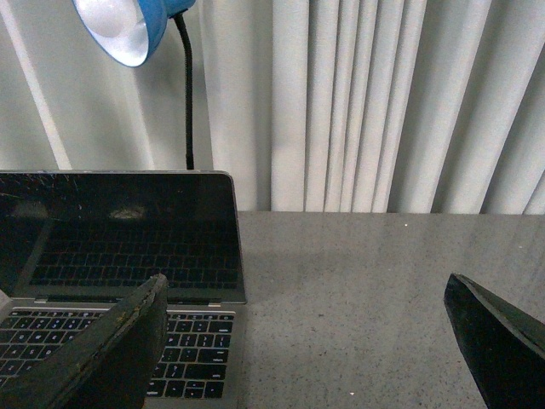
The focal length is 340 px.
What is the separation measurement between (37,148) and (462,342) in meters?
0.744

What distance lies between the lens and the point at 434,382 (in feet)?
1.126

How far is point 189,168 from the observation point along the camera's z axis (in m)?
0.520

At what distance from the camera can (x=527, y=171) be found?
1.889 feet

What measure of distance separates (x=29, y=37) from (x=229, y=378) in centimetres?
53.3

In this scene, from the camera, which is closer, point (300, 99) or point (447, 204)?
point (300, 99)

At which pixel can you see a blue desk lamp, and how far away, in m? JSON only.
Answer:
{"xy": [128, 26], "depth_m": 0.359}

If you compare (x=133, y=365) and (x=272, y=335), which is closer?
(x=133, y=365)

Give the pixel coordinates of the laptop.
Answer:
(128,247)

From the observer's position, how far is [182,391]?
0.331m

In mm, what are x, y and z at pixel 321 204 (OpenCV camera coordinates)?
(90, -8, 631)

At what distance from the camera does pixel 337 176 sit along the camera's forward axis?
594 mm

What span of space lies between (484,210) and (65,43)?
0.781 meters

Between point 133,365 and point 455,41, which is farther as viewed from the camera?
point 455,41

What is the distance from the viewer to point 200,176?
0.938ft

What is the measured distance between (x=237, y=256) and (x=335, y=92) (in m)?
0.300

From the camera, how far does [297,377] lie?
0.349 meters

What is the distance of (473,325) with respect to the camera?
0.088 m

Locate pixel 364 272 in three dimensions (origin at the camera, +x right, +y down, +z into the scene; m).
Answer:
(0.133, 0.092, 0.492)
